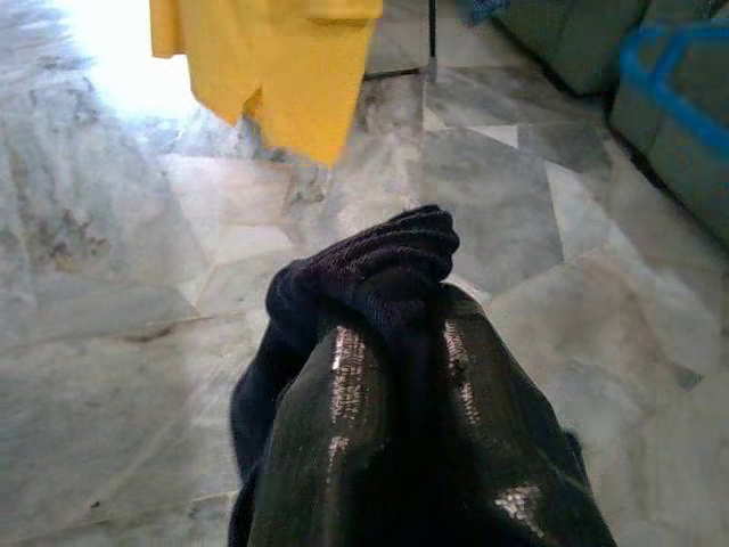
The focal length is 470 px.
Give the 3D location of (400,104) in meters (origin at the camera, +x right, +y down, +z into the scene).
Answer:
(0.093, -0.462, 1.257)

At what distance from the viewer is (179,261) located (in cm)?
91.3

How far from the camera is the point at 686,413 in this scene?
78.1cm

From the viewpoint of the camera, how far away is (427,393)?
6.6cm

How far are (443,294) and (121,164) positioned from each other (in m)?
1.187

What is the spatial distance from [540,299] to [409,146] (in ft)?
1.656

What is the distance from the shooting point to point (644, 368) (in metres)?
0.822

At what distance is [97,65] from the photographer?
1.332 m

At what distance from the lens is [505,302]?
880 millimetres

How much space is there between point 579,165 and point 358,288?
120.3 cm

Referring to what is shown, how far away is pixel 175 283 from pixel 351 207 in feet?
1.291

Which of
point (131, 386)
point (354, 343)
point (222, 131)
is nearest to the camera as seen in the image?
point (354, 343)

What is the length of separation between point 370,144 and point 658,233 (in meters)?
0.691

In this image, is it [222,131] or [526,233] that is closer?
[526,233]

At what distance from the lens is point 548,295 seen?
893mm

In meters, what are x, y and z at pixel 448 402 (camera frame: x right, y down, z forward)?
(0.011, 0.017, 0.061)

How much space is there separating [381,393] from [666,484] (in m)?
0.858

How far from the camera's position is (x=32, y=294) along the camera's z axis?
33.99 inches

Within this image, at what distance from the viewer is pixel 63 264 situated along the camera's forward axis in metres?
0.901

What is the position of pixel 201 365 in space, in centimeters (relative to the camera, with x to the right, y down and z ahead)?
(-28.6, 16.1, 79.0)

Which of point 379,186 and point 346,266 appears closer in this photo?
point 346,266

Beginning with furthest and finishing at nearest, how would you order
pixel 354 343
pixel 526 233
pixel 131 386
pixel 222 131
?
pixel 222 131
pixel 526 233
pixel 131 386
pixel 354 343
